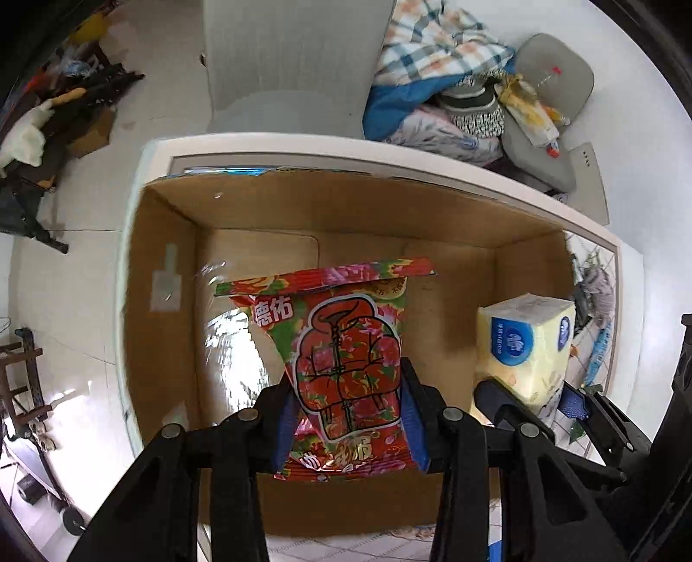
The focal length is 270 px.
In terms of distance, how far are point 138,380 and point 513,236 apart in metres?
0.329

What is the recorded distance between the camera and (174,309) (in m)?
0.180

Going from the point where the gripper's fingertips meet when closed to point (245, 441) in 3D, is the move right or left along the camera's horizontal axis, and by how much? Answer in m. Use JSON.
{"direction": "left", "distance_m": 0.031}

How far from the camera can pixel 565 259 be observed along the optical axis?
0.556 feet

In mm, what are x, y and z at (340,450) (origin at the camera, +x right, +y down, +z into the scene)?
(-3, 71, 107)

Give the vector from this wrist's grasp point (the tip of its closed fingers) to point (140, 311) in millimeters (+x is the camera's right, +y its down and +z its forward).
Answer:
(-135, -24, 4)

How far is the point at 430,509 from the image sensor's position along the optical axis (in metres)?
0.155

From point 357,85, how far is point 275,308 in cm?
60.8

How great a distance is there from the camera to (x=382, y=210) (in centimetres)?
18.8

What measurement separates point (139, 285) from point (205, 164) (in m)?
0.160

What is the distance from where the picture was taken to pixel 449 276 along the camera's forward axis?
0.259 metres

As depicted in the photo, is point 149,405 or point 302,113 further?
point 302,113

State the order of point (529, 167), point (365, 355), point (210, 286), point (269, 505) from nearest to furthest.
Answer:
1. point (365, 355)
2. point (269, 505)
3. point (210, 286)
4. point (529, 167)

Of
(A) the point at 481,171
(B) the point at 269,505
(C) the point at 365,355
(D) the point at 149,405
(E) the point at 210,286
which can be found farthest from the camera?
(A) the point at 481,171

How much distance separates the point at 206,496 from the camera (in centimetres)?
14.7

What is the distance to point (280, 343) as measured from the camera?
0.101 metres

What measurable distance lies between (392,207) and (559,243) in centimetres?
15.5

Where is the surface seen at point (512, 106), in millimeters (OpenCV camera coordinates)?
(554, -629, 592)

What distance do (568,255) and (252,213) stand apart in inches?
10.39

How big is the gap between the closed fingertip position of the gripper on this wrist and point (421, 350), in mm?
144

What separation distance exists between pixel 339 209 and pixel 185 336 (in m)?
0.168

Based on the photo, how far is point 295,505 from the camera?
16.3cm

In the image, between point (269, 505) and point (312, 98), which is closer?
point (269, 505)

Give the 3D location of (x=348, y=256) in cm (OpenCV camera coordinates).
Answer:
(0.1, -3.5, 24.0)

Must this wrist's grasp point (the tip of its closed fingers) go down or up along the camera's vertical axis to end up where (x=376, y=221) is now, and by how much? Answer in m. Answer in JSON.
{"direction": "up", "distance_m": 0.094}

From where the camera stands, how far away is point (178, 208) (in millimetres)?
163
